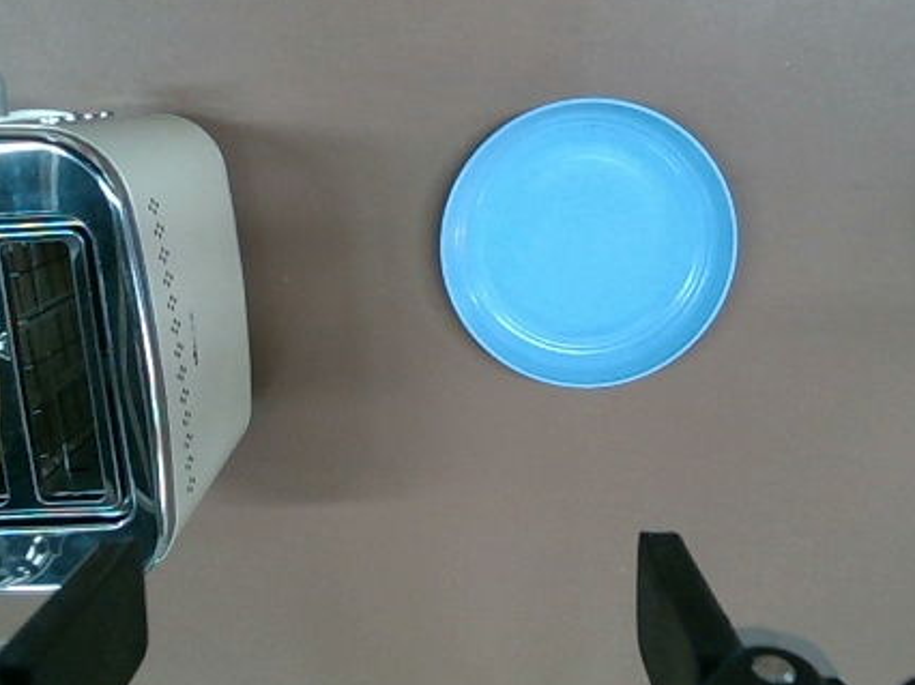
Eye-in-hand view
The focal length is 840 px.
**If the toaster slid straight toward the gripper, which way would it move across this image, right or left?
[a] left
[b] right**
b

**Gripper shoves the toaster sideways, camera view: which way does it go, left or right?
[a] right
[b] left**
b

